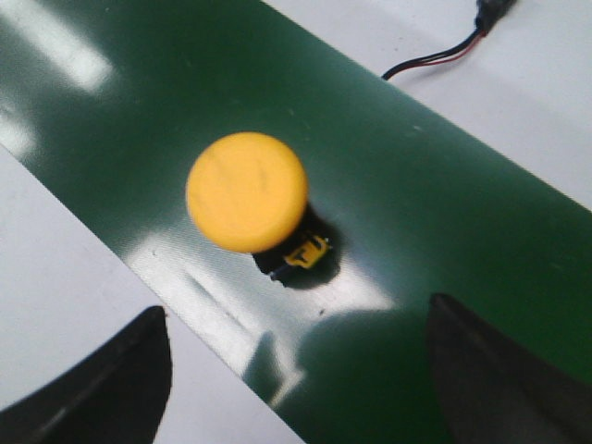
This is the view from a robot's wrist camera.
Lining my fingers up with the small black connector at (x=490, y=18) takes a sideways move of five inches to the right.
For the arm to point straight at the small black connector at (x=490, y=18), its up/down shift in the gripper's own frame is three inches up.
